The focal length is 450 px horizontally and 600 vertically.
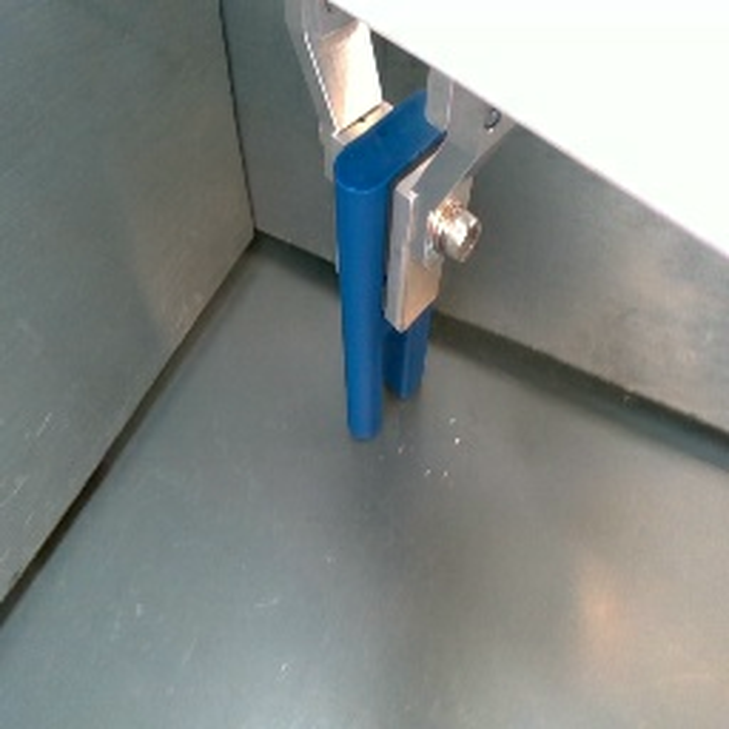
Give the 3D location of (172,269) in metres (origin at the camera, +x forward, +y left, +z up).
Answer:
(0.214, 0.089, 0.036)

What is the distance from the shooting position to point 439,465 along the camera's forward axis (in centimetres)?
18.8

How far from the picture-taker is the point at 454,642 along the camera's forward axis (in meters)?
0.157

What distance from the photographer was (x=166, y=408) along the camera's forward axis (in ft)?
0.681

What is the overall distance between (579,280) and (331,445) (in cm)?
11.9

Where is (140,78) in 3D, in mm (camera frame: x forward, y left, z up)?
(211, 103, 104)

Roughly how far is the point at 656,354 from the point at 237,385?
182 millimetres

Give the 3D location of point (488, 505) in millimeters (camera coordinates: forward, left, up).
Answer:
(179, -53, -42)

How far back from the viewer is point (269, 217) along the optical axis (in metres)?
0.242

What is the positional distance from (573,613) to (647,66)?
0.471 ft

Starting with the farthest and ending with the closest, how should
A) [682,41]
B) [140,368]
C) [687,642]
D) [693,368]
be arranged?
1. [140,368]
2. [693,368]
3. [687,642]
4. [682,41]

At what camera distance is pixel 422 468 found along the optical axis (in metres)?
0.187

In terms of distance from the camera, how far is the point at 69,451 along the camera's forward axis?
181 millimetres

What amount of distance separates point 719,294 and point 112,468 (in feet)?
0.838

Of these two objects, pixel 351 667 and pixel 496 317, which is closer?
pixel 351 667

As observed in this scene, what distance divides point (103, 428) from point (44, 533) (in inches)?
1.44

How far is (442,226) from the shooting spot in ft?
0.379

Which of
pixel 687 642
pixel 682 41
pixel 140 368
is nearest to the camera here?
pixel 682 41

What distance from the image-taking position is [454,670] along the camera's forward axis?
0.153m

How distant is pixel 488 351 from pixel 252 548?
12.5cm

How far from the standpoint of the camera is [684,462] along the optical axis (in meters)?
0.182

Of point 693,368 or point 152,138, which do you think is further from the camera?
point 152,138

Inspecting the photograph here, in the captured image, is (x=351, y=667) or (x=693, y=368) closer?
(x=351, y=667)
